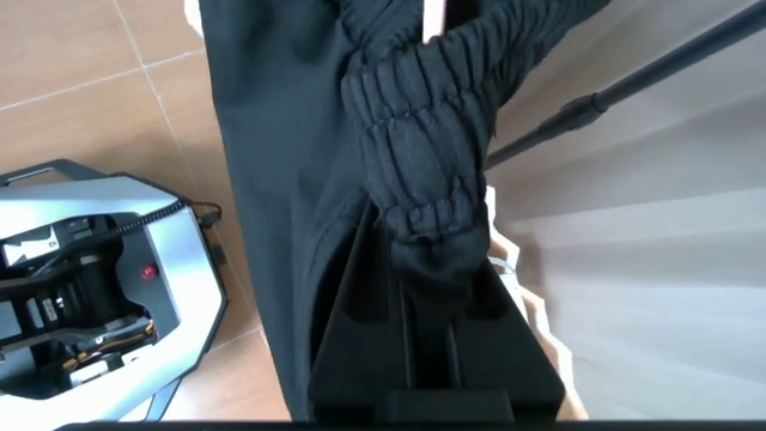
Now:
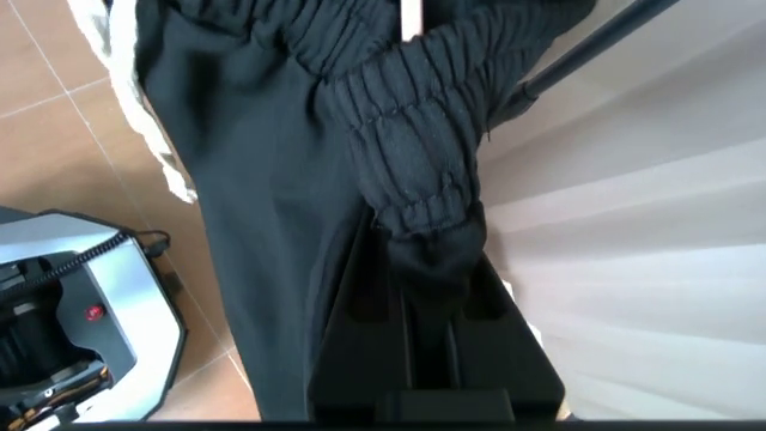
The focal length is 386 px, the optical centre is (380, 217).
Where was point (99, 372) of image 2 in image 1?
[145, 328]
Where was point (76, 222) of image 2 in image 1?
[141, 186]
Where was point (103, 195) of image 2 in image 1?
[164, 165]
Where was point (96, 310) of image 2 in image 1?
[150, 270]
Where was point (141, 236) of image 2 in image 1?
[196, 206]
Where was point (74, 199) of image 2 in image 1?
[139, 166]
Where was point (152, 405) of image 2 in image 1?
[188, 365]
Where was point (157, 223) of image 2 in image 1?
[209, 195]
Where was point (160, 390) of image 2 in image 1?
[198, 353]
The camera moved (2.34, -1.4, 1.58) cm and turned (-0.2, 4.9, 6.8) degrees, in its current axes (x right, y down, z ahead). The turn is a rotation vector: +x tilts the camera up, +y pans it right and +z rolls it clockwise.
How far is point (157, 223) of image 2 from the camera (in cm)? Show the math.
Match in image 1: (209, 195)
Lens distortion: small
With the camera's turn undone = (209, 195) rotated by (0.2, -4.9, -6.8) degrees = (166, 216)
Shift in x = 166 - 157 = 9 px, too small to triangulate
Depth by eye ≈ 107.1 cm
